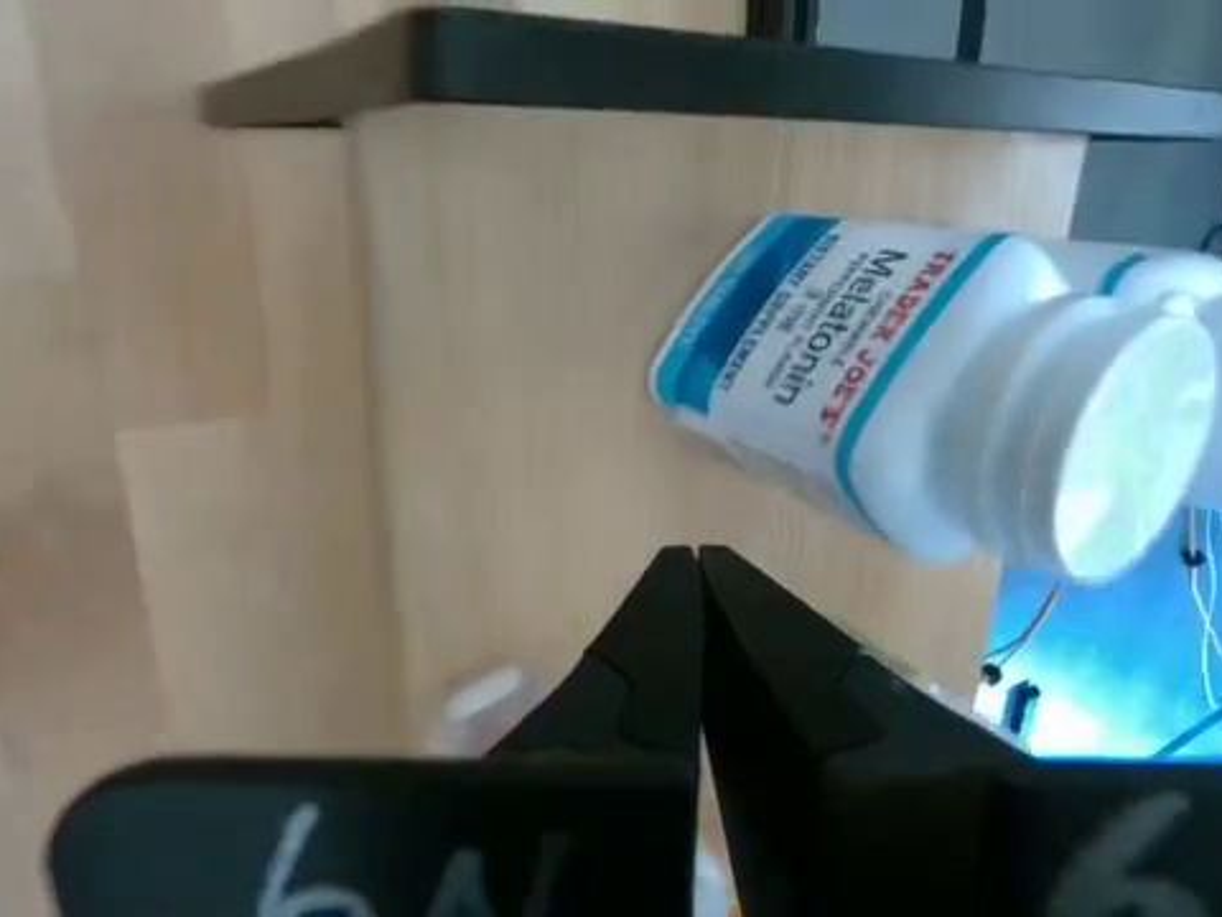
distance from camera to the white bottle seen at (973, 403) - 0.114 metres.
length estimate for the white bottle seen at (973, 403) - 0.087 metres.
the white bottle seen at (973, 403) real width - 0.049 metres.
